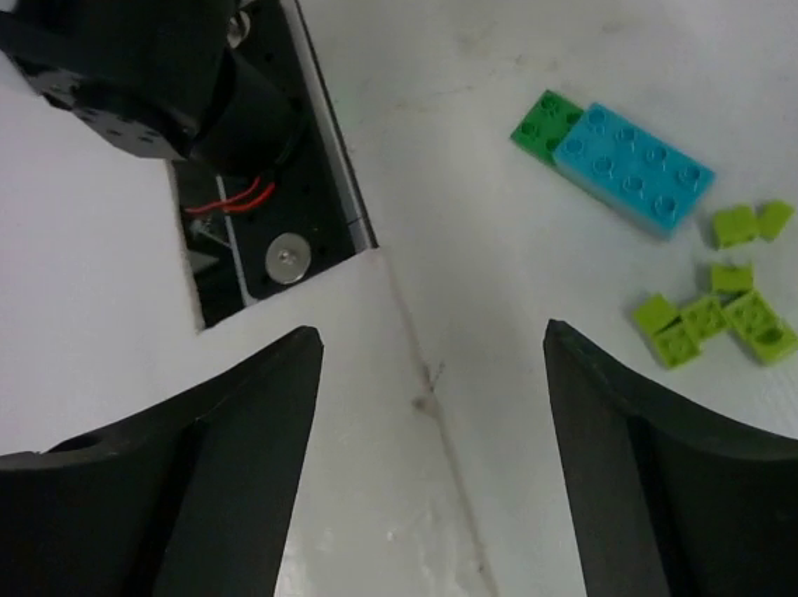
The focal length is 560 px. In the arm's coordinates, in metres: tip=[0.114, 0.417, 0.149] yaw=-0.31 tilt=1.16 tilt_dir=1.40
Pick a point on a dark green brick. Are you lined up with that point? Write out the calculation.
Dark green brick: at (544, 124)
Spot straight below the gripper: (524, 369)
Error right in the image ≈ 0.019 m
Error up in the image ≈ 0.118 m
Image right, in the arm's axes = (cos(yaw), sin(yaw)) = (cos(-0.31), sin(-0.31)) = (0.952, -0.305)
Image up, in the arm's axes = (-sin(yaw), cos(yaw)) = (0.305, 0.952)
Move = error right × image right + error up × image up = 0.019 × (0.952, -0.305) + 0.118 × (0.305, 0.952) = (0.054, 0.107) m
New position = tip + move = (0.114, 0.417) + (0.054, 0.107) = (0.168, 0.524) m
Length of the move = √(0.054² + 0.107²) = 0.120 m
Lined up (within 0.02 m)? 0.120 ≥ 0.02, so no
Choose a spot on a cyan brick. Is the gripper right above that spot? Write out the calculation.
Cyan brick: at (634, 168)
Spot straight below the gripper: (524, 369)
Error right in the image ≈ 0.058 m
Error up in the image ≈ 0.082 m
Image right, in the arm's axes = (cos(yaw), sin(yaw)) = (cos(-0.31), sin(-0.31)) = (0.952, -0.305)
Image up, in the arm's axes = (-sin(yaw), cos(yaw)) = (0.305, 0.952)
Move = error right × image right + error up × image up = 0.058 × (0.952, -0.305) + 0.082 × (0.305, 0.952) = (0.080, 0.060) m
New position = tip + move = (0.114, 0.417) + (0.080, 0.060) = (0.194, 0.477) m
Length of the move = √(0.080² + 0.060²) = 0.100 m
Lined up (within 0.02 m)? 0.100 ≥ 0.02, so no
